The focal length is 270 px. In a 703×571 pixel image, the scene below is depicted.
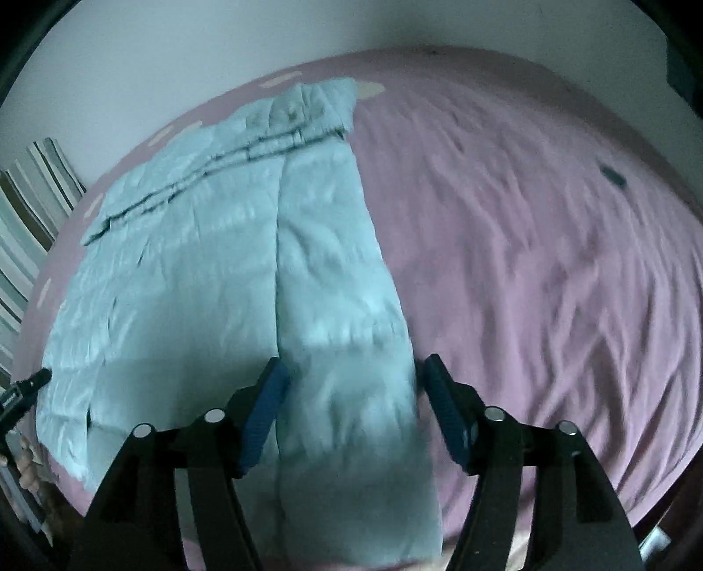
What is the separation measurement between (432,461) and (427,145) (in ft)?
0.77

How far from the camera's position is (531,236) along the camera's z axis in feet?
0.46

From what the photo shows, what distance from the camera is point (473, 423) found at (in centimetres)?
6.8

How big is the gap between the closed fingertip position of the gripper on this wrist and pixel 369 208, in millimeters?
104

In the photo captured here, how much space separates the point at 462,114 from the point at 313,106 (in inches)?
6.83

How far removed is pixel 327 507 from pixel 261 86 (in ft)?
2.32

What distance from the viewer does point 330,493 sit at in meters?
0.08

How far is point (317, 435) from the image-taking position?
0.305ft

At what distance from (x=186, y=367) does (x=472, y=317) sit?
0.15 metres

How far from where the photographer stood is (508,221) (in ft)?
0.49

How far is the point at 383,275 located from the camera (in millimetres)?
128

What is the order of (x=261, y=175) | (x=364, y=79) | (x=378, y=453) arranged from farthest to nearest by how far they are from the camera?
(x=364, y=79) → (x=261, y=175) → (x=378, y=453)

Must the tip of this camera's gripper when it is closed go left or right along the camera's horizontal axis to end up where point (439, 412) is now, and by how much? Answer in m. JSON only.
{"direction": "right", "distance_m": 0.030}

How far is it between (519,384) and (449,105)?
0.31m

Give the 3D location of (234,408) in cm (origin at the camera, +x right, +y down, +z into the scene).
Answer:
(-3.8, 3.7, 7.5)

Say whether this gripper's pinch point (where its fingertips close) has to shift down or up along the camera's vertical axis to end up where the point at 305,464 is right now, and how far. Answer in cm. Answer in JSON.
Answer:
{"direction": "down", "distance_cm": 3.0}

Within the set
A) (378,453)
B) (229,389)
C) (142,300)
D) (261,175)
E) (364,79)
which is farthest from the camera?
(364,79)

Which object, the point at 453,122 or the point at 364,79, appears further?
the point at 364,79

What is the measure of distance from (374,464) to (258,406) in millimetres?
47

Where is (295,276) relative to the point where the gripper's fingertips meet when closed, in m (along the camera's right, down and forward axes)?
(-0.030, -0.044, 0.003)

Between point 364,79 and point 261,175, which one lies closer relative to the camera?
point 261,175

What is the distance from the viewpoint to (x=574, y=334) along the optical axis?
107mm

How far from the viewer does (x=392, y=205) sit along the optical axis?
17.3cm

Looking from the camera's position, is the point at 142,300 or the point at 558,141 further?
the point at 558,141

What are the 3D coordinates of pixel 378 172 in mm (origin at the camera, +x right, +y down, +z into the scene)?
(20, -93, 195)

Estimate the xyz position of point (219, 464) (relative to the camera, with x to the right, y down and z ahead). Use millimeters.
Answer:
(-33, 42, 50)

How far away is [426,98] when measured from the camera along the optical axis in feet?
0.88
